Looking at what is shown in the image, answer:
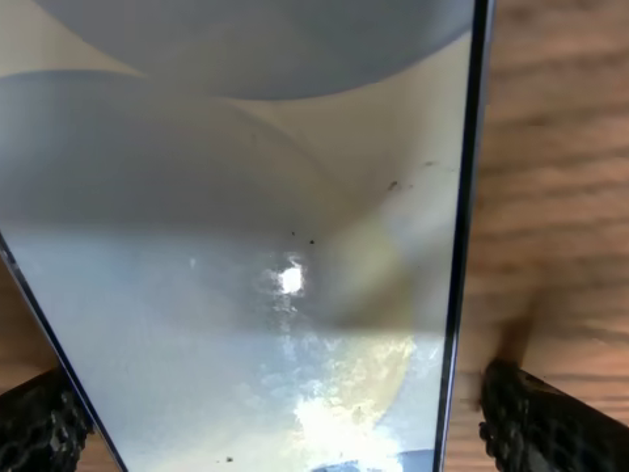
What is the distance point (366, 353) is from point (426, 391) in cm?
1.7

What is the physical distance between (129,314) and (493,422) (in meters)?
0.084

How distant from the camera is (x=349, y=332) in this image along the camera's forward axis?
8.0cm

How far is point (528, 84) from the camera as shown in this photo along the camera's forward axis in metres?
0.064

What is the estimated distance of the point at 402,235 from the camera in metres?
0.071

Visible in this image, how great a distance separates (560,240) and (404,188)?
0.033 m

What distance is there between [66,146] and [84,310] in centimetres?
3.1

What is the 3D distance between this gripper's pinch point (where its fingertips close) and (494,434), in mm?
49

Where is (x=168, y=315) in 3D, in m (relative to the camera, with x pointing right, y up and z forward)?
(-0.027, -0.014, 0.077)

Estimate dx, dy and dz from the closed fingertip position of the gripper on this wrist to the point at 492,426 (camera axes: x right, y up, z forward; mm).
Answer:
(47, -10, 6)

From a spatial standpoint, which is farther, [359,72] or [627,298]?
[627,298]

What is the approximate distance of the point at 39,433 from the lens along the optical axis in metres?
0.078

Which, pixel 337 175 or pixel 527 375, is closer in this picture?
pixel 337 175

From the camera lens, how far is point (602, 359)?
9.4 centimetres

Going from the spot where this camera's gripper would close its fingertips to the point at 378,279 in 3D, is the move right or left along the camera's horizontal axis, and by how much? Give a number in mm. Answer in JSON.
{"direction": "right", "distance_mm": 17}

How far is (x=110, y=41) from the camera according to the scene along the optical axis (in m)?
0.054

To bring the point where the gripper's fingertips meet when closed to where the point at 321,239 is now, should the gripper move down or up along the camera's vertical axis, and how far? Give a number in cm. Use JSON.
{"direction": "up", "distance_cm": 3.3}

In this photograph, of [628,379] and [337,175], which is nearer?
[337,175]

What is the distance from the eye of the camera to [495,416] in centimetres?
9.8

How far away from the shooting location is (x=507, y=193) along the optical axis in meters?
0.073

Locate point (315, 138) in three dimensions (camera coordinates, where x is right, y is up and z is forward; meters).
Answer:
(0.000, 0.014, 0.062)

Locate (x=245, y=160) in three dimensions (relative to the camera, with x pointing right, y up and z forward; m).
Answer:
(-0.010, 0.011, 0.063)

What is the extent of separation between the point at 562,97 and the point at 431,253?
0.030m

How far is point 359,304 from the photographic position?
0.077 metres

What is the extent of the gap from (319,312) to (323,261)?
11 millimetres
